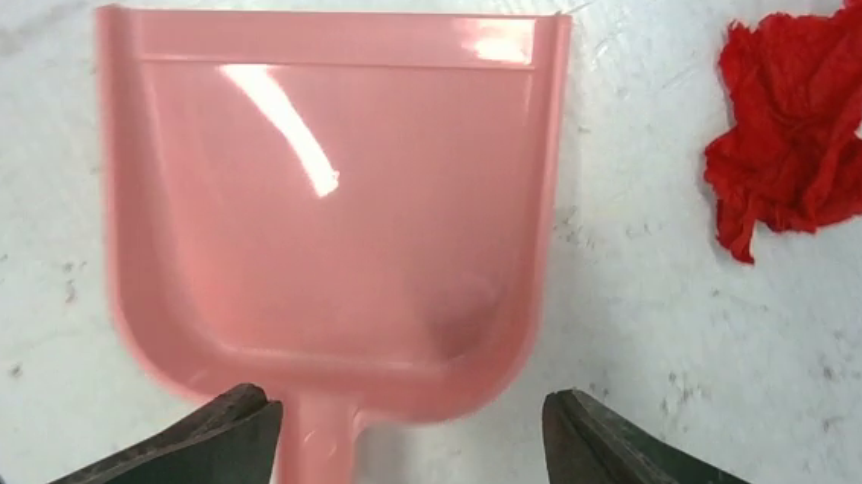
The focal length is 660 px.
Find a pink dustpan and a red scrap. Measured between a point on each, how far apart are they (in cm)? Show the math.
Pink dustpan: at (343, 215), depth ≈ 22.4 cm
Red scrap: at (800, 124), depth ≈ 19.4 cm
Gap in the image plane ≈ 14.0 cm
Depth gap = 22.4 - 19.4 = 3.0 cm
Total distance = √(gap in the image plane² + depth gap²) = √(14.0² + 3.0²) = 14.3 cm
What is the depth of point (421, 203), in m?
0.22
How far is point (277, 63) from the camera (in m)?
0.21
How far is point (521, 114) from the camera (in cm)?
20.9
